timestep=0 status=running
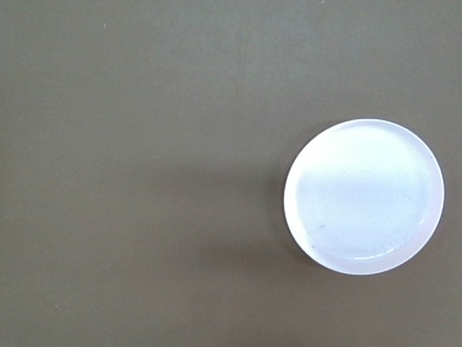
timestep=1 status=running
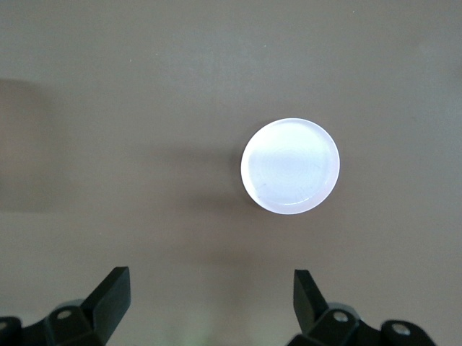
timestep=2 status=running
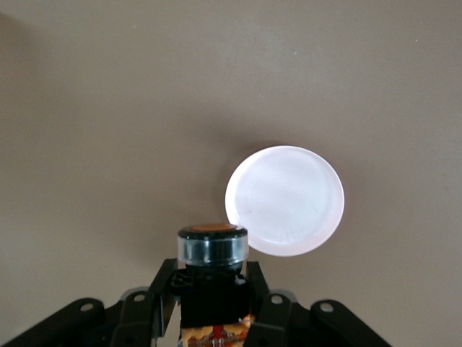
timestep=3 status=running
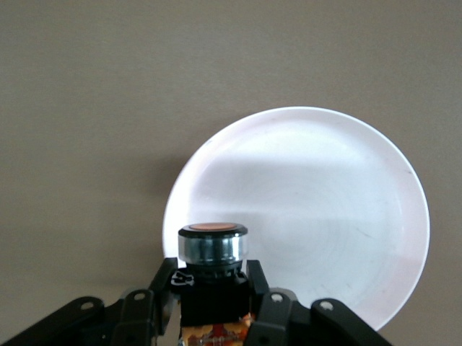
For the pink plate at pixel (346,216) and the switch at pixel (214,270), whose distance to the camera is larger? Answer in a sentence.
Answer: Between the pink plate at pixel (346,216) and the switch at pixel (214,270), the greater distance from the camera belongs to the pink plate.
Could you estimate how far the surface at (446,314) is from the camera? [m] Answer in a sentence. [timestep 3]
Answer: The photo places the surface at (446,314) at a depth of 0.221 meters.
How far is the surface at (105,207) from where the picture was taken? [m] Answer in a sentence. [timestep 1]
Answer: The z-distance from the camera to the surface at (105,207) is 0.566 meters.
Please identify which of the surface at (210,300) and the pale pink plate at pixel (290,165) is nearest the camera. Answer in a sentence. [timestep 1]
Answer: Of the pale pink plate at pixel (290,165) and the surface at (210,300), the one nearer the lens is the pale pink plate at pixel (290,165).
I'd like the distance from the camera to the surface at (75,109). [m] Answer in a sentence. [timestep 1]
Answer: Seen from the camera, the surface at (75,109) lies at a depth of 0.521 meters.
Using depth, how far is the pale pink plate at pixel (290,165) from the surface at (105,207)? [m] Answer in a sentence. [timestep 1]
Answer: The surface at (105,207) lies at a distance from the pale pink plate at pixel (290,165) of about 0.379 meters.
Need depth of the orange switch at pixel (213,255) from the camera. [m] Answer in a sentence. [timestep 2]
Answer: The depth of the orange switch at pixel (213,255) is 0.132 meters.
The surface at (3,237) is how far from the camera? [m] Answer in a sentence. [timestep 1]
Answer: The estimated depth of the surface at (3,237) from the camera is 0.585 meters.
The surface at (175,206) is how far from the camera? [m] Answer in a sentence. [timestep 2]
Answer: Measured from the camera, the surface at (175,206) is 0.482 meters away.
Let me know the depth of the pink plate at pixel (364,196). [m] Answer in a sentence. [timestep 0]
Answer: The pink plate at pixel (364,196) is at a depth of 0.523 meters.
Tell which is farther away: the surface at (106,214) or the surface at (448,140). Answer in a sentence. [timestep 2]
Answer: Of the surface at (106,214) and the surface at (448,140), the one with the larger depth is the surface at (106,214).
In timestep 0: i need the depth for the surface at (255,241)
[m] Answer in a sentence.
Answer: The surface at (255,241) is at a depth of 0.551 meters.
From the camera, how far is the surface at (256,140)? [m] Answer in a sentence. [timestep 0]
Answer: The camera is separated from the surface at (256,140) by 0.531 meters.
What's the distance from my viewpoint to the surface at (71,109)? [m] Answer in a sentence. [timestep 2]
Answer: The depth of the surface at (71,109) is 0.457 meters.
